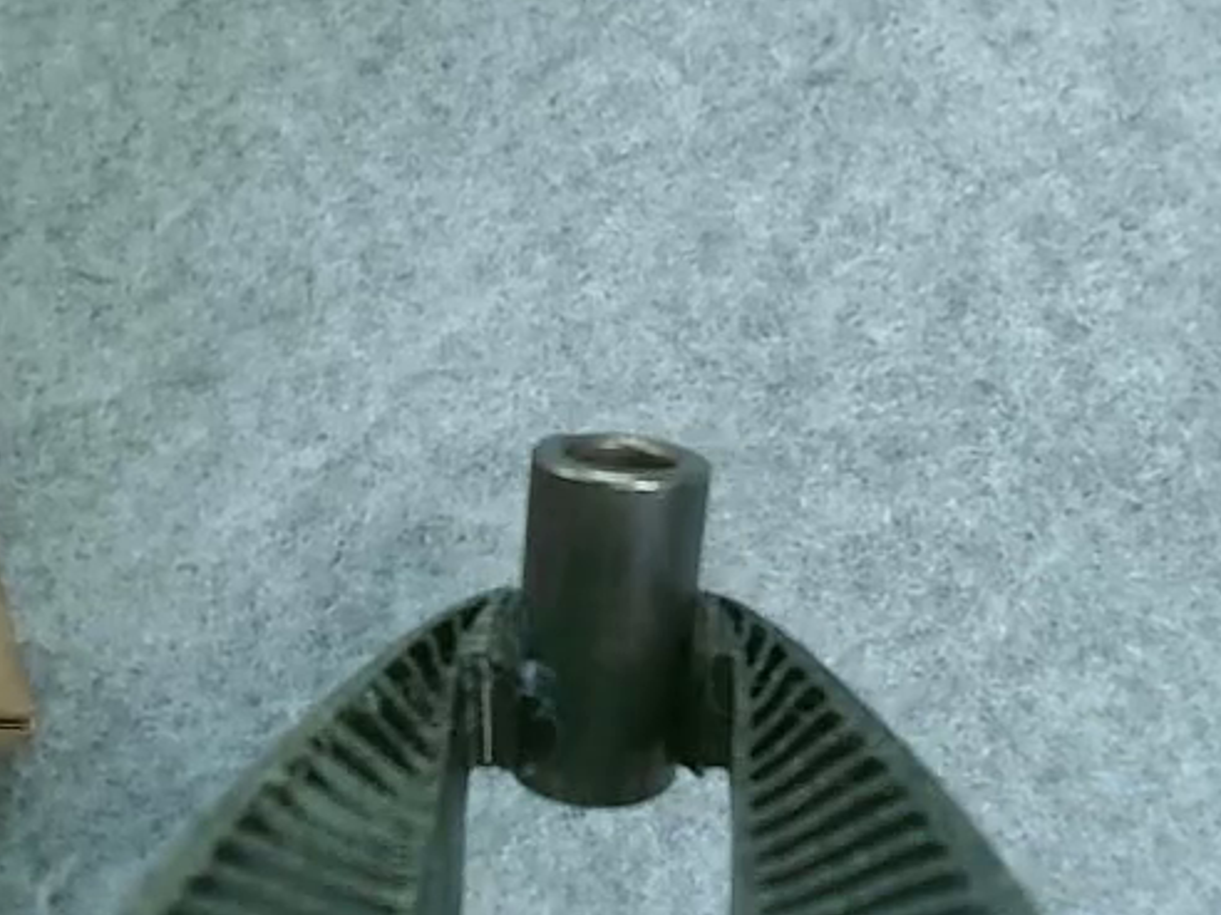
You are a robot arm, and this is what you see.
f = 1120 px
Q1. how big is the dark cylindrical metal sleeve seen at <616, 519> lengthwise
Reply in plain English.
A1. I'd put the dark cylindrical metal sleeve seen at <616, 519> at 4 cm.

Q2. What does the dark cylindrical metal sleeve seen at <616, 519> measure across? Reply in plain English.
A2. 2 cm wide.

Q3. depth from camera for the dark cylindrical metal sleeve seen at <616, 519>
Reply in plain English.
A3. The camera is 11 cm from the dark cylindrical metal sleeve seen at <616, 519>.

